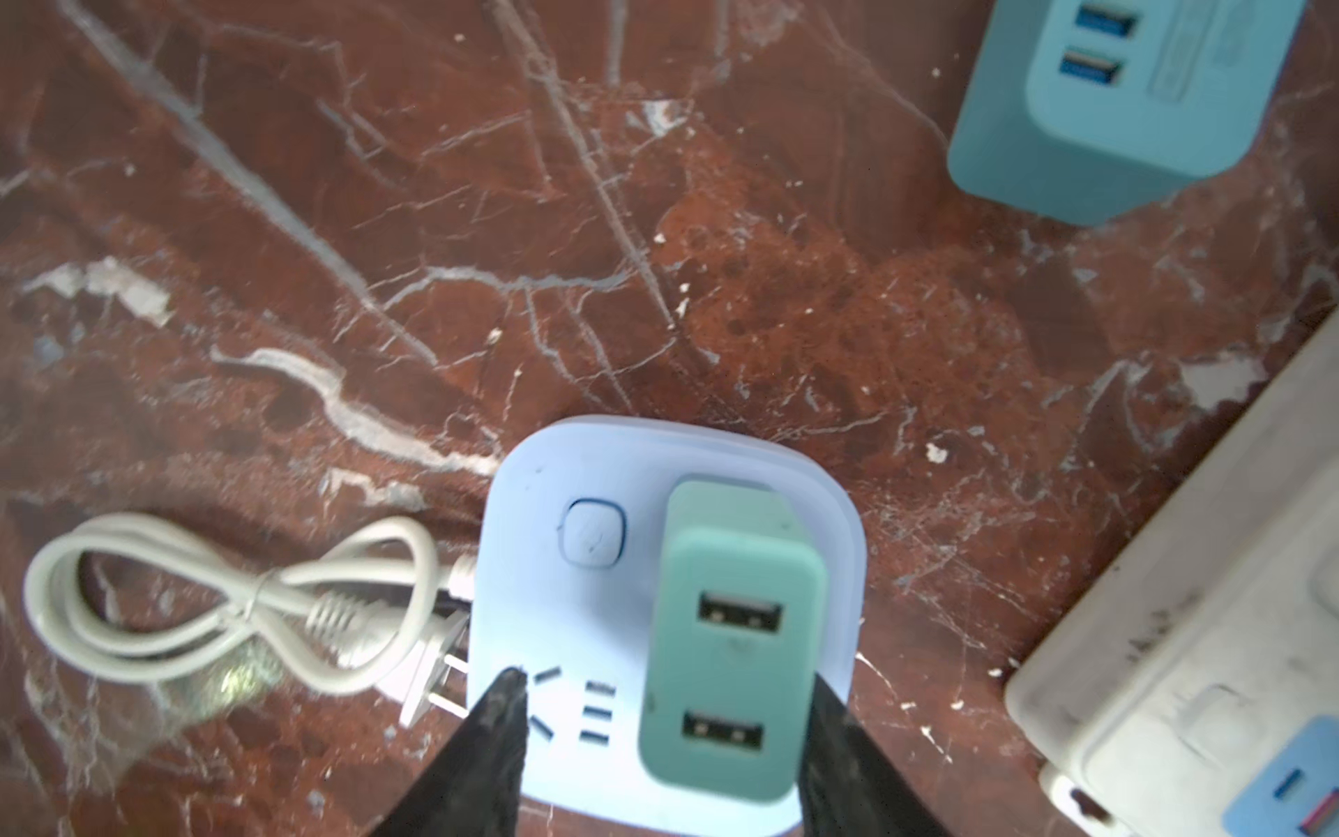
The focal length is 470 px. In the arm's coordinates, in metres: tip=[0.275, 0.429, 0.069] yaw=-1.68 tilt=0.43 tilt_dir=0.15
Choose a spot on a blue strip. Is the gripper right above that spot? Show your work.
Blue strip: pixel (552, 472)
Spot straight below the gripper: (646, 691)
Error right in the image ≈ -0.026 m
Error up in the image ≈ 0.037 m
Image right, in the arm's axes = (cos(yaw), sin(yaw)) = (cos(-1.68), sin(-1.68)) = (-0.109, -0.994)
Image up, in the arm's axes = (-sin(yaw), cos(yaw)) = (0.994, -0.109)
Move = error right * image right + error up * image up = -0.026 * (-0.109, -0.994) + 0.037 * (0.994, -0.109) = (0.040, 0.022) m
New position = tip + move = (0.275, 0.429) + (0.040, 0.022) = (0.315, 0.451) m
Distance to move = sqrt(0.040^2 + 0.022^2) = 0.046 m
Lined up (within 0.02 m)? 0.046 >= 0.02, so no
